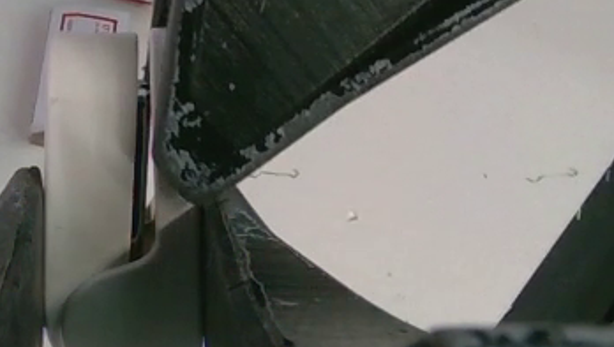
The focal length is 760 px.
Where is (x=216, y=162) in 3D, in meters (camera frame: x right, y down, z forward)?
(-0.014, -0.002, 0.115)

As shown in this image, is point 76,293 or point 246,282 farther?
point 76,293

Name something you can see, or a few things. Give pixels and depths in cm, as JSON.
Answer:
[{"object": "stapler", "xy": [92, 148], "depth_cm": 12.9}]

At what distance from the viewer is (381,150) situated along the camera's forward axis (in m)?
0.352

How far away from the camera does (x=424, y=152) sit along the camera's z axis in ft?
1.163

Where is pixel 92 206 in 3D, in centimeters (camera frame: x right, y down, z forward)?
(-3.7, 0.6, 12.9)

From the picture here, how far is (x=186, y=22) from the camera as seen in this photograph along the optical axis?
0.106m

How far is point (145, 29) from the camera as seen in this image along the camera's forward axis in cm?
35.6

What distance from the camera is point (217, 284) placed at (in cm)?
10.7

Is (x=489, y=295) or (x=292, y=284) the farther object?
(x=489, y=295)

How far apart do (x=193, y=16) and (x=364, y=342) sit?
53 mm

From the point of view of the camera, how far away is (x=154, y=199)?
0.418 feet

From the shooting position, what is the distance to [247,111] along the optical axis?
0.114 metres

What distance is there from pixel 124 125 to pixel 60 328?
37 millimetres

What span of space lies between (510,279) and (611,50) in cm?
12.5

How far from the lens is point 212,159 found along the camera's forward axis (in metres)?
0.115

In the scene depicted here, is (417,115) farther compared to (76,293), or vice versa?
(417,115)

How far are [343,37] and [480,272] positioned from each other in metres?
0.243
